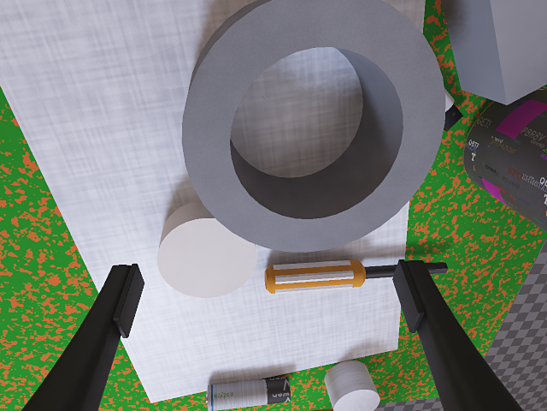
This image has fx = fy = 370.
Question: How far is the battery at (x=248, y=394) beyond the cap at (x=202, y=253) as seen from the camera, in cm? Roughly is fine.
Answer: 8 cm.

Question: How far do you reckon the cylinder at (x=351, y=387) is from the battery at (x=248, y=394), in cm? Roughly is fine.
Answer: 8 cm.

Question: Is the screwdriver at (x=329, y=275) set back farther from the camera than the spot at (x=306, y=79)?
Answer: Yes.

